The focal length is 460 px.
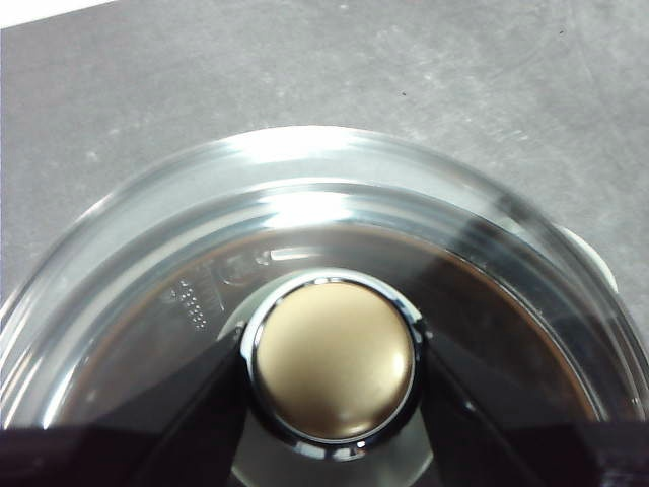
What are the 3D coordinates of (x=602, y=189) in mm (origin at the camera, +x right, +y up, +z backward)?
(232, 47, -398)

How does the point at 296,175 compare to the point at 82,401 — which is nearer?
the point at 82,401

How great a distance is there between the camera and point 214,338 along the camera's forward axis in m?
0.163

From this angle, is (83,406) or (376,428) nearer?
(376,428)

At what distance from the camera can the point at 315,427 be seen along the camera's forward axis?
0.343 ft

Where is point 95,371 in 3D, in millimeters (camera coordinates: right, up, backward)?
(-79, -43, -155)

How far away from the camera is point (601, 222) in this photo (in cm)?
37.9

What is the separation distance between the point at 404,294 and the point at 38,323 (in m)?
0.128

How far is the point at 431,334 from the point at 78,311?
121 millimetres

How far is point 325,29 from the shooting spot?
0.503m

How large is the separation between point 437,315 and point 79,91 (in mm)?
426

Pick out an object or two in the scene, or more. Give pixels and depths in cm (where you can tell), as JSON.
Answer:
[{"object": "glass lid", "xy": [303, 193]}, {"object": "knob", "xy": [333, 355], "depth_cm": 10.9}]

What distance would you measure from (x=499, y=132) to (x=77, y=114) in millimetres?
389

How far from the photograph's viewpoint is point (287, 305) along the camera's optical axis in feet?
0.372

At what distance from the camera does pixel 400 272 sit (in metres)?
0.168

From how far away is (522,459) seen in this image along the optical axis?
7.5 centimetres

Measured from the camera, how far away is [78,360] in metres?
0.155

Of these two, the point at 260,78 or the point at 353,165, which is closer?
the point at 353,165
